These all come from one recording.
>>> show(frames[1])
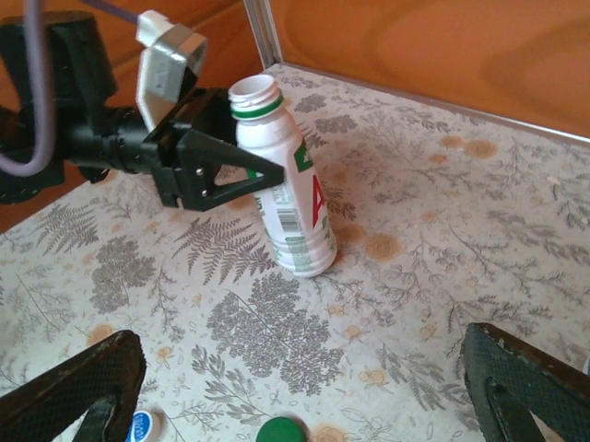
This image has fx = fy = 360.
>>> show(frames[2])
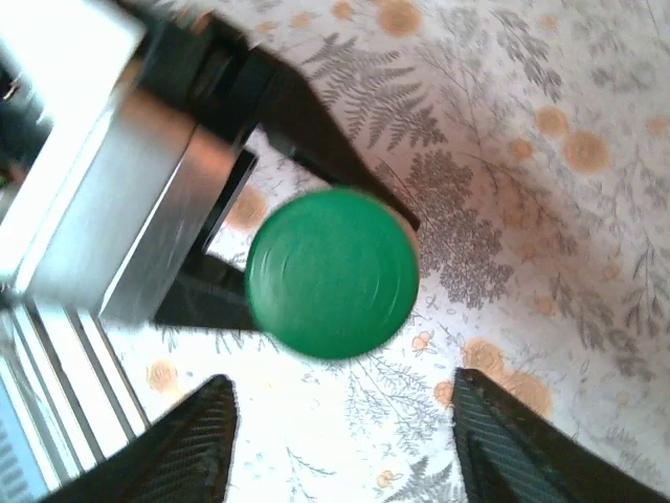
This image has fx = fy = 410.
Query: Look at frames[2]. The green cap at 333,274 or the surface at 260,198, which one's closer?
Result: The green cap at 333,274.
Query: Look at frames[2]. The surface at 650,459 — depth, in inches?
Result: 11.9 inches.
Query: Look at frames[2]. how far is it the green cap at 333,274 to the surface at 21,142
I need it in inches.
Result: 4.9 inches.
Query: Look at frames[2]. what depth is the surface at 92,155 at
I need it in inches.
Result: 2.6 inches.
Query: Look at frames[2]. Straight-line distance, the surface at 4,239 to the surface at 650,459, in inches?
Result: 16.0 inches.
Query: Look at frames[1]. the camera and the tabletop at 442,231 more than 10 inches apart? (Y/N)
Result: Y.
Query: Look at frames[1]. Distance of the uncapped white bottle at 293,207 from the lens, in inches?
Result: 12.3 inches.
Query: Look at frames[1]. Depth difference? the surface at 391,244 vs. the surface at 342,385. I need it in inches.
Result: 3.5 inches.
